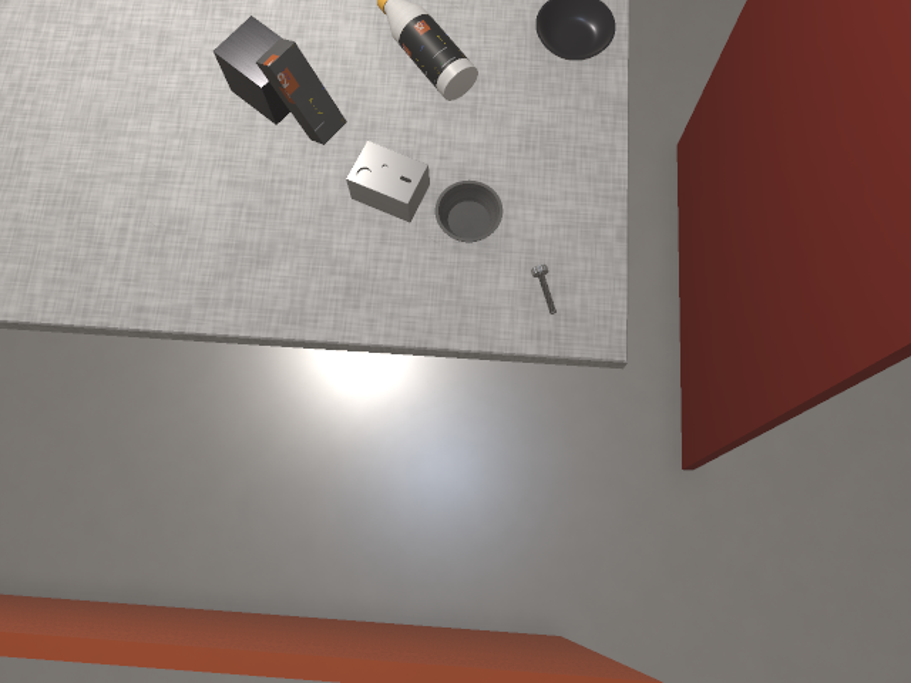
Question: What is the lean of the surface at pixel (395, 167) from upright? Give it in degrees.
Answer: approx. 89 deg

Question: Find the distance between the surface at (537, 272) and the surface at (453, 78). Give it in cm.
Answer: approx. 26cm

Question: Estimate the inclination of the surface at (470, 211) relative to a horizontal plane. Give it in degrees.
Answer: approx. 0 deg

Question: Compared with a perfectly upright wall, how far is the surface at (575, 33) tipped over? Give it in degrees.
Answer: approx. 90 deg

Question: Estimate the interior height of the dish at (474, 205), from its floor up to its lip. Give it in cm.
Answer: approx. 2cm

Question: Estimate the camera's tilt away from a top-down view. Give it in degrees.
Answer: approx. 18 deg

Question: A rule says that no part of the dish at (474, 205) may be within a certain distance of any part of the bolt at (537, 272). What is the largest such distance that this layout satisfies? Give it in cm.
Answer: approx. 6cm

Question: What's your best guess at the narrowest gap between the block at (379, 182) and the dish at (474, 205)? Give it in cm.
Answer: approx. 2cm

